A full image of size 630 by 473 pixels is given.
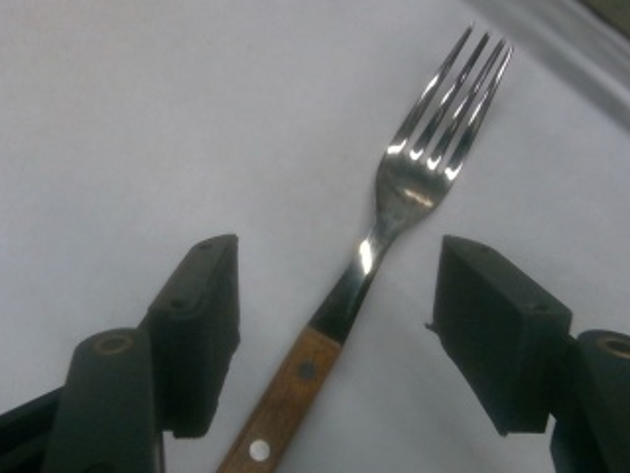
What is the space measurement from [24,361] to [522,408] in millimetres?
151

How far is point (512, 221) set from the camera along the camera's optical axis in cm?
14.4

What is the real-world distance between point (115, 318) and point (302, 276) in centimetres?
6.5

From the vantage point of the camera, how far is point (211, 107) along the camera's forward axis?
15.1cm

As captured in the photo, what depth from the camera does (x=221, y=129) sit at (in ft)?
0.49

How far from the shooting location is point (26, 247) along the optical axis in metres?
0.15

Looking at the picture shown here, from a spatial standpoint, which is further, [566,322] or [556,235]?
[556,235]

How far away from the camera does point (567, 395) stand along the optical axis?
0.220 feet

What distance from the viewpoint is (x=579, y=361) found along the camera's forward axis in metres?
0.07

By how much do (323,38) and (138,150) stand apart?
7.7 cm

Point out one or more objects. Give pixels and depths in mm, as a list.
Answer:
- fork (394,215): 143 mm

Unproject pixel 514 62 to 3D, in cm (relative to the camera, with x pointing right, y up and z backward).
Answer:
(6.9, 6.1, -15.1)

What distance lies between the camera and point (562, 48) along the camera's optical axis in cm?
15.1

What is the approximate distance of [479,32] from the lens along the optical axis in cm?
15.3

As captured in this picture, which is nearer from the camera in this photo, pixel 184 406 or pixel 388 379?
pixel 184 406

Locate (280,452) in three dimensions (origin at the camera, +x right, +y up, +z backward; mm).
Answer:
(-10, -64, -126)

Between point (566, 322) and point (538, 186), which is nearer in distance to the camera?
point (566, 322)

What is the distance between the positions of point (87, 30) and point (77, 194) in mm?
62
